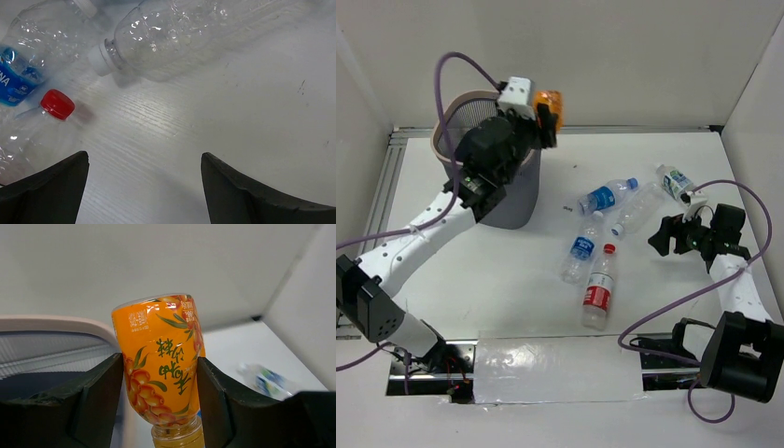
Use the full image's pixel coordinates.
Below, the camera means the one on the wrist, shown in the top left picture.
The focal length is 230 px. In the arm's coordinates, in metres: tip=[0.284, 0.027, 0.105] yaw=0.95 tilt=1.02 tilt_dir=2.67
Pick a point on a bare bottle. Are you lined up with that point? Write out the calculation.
Bare bottle: at (194, 23)
Spot straight below the gripper: (169, 157)
Error right in the picture ≈ 0.028 m
Error up in the picture ≈ 0.141 m
Picture right, in the arm's axes = (cos(yaw), sin(yaw)) = (cos(0.95), sin(0.95)) = (0.582, 0.813)
Picture up, in the arm's axes = (-sin(yaw), cos(yaw)) = (-0.813, 0.582)
Move = error right × picture right + error up × picture up = 0.028 × (0.582, 0.813) + 0.141 × (-0.813, 0.582) = (-0.098, 0.105) m
New position = tip + move = (0.284, 0.027) + (-0.098, 0.105) = (0.186, 0.132) m
Distance to move = √((-0.098)² + 0.105²) = 0.144 m
Lined up (within 0.02 m)? 0.144 ≥ 0.02, so no
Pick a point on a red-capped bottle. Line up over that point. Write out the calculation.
Red-capped bottle: at (23, 147)
Spot straight below the gripper: (169, 157)
Error right in the picture ≈ -0.184 m
Error up in the picture ≈ 0.013 m
Picture right, in the arm's axes = (cos(yaw), sin(yaw)) = (cos(0.95), sin(0.95)) = (0.582, 0.813)
Picture up, in the arm's axes = (-sin(yaw), cos(yaw)) = (-0.813, 0.582)
Move = error right × picture right + error up × picture up = -0.184 × (0.582, 0.813) + 0.013 × (-0.813, 0.582) = (-0.118, -0.142) m
New position = tip + move = (0.284, 0.027) + (-0.118, -0.142) = (0.166, -0.115) m
Distance to move = √((-0.118)² + (-0.142)²) = 0.185 m
Lined up before the move (within 0.02 m)? 0.185 ≥ 0.02, so no
